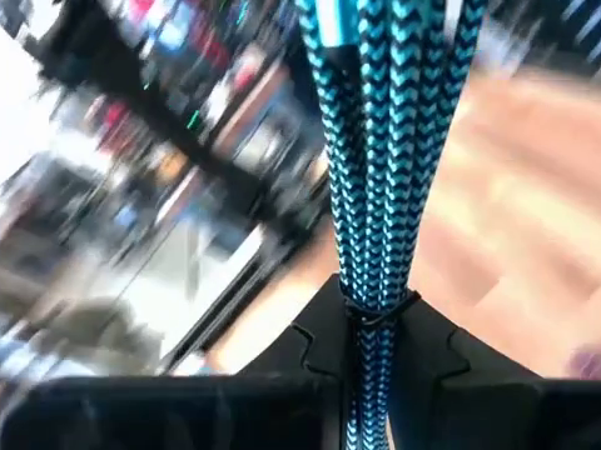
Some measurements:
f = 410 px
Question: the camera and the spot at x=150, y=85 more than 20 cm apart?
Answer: Yes.

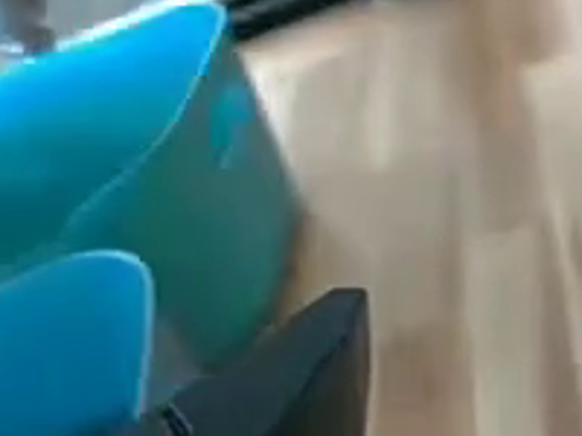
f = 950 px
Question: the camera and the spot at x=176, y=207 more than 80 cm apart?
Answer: No.

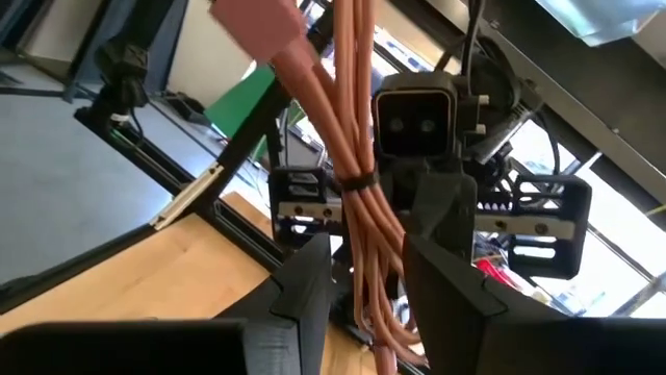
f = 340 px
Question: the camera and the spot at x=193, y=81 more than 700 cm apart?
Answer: No.

